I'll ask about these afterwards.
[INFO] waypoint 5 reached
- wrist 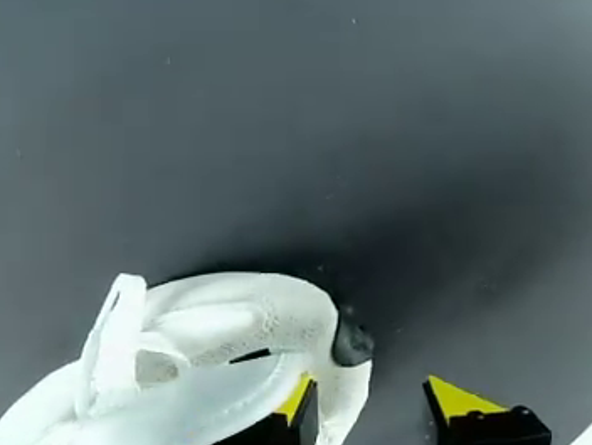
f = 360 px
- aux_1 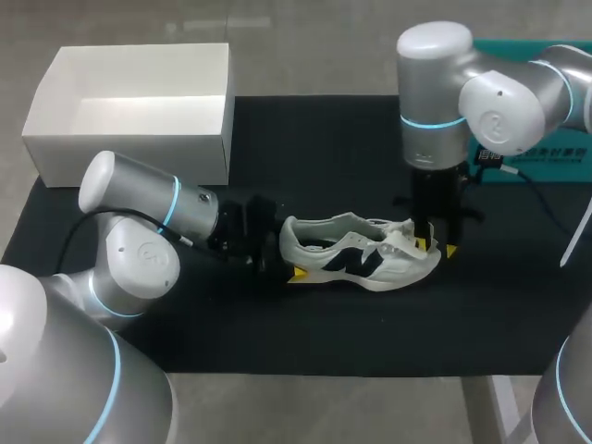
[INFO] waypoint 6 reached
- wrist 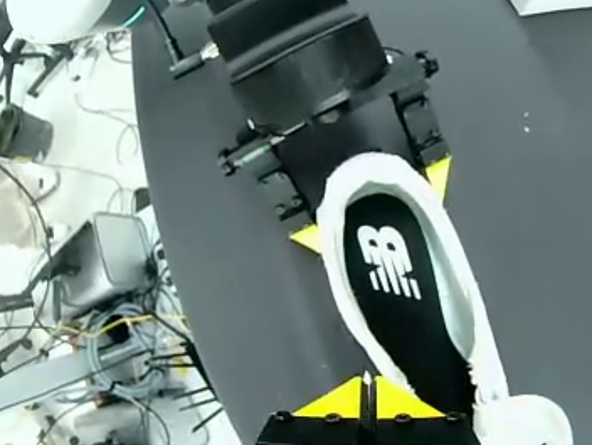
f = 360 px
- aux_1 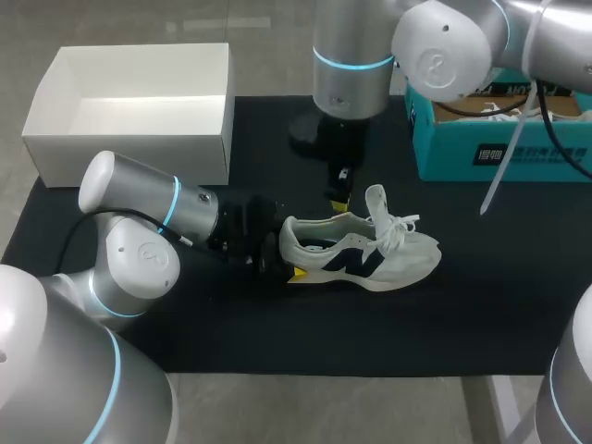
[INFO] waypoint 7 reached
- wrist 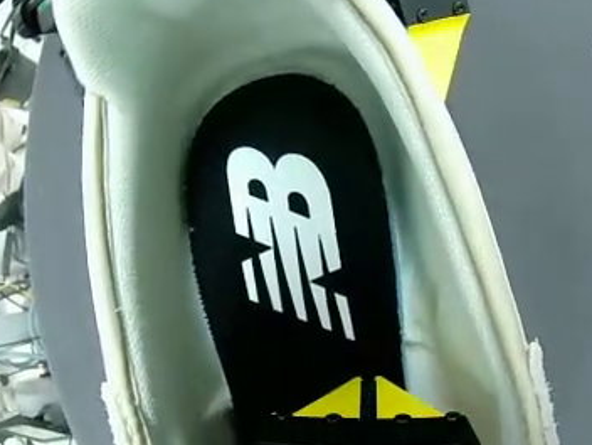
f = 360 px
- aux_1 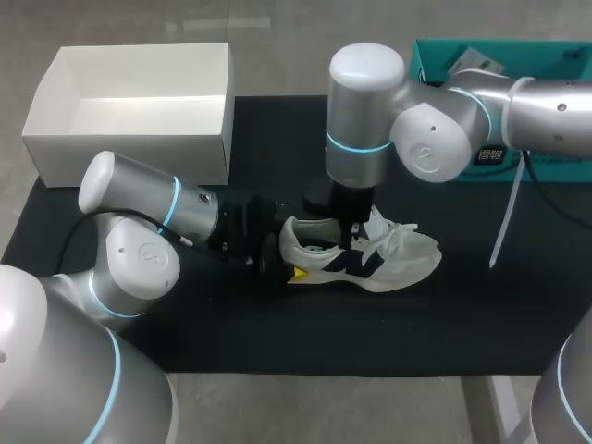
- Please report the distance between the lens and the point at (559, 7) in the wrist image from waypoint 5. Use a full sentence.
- The photo places the point at (559, 7) in the wrist image from waypoint 5 at a depth of 157 millimeters.
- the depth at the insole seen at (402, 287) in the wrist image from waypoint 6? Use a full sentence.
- In camera coordinates, the insole seen at (402, 287) in the wrist image from waypoint 6 has a depth of 232 millimeters.
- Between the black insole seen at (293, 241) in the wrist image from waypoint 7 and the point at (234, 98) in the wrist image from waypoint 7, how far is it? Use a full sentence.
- As the crow flies, the point at (234, 98) in the wrist image from waypoint 7 to the black insole seen at (293, 241) in the wrist image from waypoint 7 is 51 millimeters.
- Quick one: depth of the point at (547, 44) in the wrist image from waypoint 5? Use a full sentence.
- The z-distance from the camera to the point at (547, 44) in the wrist image from waypoint 5 is 157 millimeters.
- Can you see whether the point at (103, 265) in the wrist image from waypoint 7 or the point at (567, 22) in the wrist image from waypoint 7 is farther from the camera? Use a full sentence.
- Given the point at (103, 265) in the wrist image from waypoint 7 and the point at (567, 22) in the wrist image from waypoint 7, the farther one from the lens is the point at (567, 22) in the wrist image from waypoint 7.
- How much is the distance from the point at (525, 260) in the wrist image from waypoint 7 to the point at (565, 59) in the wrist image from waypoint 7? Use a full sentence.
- The straight-line distance between the point at (525, 260) in the wrist image from waypoint 7 and the point at (565, 59) in the wrist image from waypoint 7 is 99 millimeters.
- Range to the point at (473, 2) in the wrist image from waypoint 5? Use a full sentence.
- The point at (473, 2) in the wrist image from waypoint 5 lies at roughly 155 millimeters from the camera.
